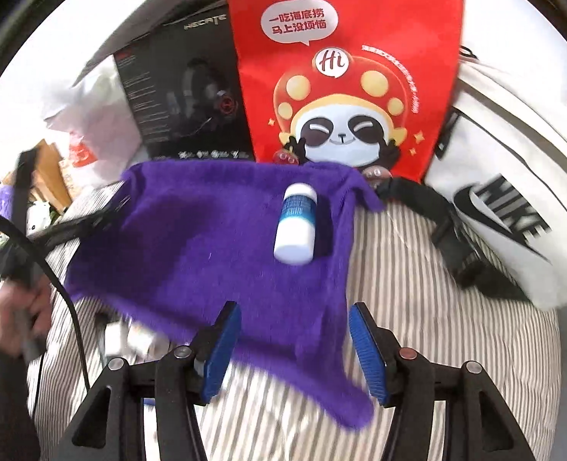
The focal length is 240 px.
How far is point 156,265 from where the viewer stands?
24.0 cm

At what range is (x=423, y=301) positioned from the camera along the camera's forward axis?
0.191m

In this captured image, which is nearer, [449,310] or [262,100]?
[449,310]

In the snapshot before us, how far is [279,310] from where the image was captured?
19.8cm

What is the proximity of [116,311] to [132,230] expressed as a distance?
11.7 cm

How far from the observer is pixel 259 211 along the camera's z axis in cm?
27.2

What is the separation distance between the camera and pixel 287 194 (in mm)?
244

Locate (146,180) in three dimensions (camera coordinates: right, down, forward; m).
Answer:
(-0.218, -0.082, 0.323)

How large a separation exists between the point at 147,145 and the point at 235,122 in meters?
0.186

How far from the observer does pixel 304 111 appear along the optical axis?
9.33 inches

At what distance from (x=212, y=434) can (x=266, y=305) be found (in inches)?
5.12

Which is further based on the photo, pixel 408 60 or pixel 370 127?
pixel 370 127

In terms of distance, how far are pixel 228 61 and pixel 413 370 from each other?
0.313 m

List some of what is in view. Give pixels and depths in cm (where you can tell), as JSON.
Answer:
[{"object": "black strap", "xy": [456, 235], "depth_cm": 19.1}, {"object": "red panda bag", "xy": [348, 82], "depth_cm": 19.9}, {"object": "white Nike bag", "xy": [520, 201]}, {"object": "purple cloth", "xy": [198, 231], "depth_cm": 26.4}, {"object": "blue label", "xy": [299, 208], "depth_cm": 22.4}, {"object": "black headset box", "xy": [183, 100], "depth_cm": 27.1}]

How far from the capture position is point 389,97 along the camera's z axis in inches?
7.75

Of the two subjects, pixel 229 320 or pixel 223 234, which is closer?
pixel 229 320

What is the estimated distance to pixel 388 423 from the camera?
0.415 feet

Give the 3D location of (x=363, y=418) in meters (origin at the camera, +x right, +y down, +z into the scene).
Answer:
(0.056, 0.134, 0.122)
